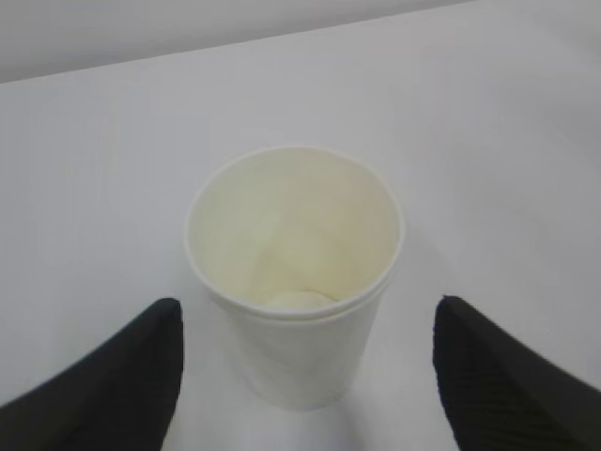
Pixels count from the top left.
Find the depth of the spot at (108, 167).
Roughly 30 centimetres.
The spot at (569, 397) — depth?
Roughly 7 centimetres.
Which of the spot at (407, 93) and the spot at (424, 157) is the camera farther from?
The spot at (407, 93).
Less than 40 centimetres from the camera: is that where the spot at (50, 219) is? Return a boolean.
True
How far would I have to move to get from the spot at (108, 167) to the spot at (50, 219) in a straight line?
Roughly 5 centimetres.
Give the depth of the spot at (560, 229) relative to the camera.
Roughly 26 centimetres.
